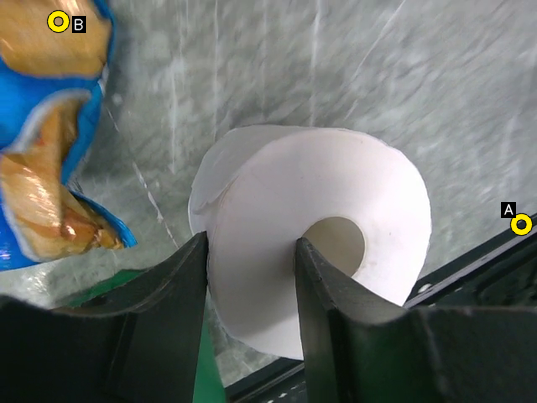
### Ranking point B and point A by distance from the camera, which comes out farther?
point A

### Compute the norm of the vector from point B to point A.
~45.7 cm

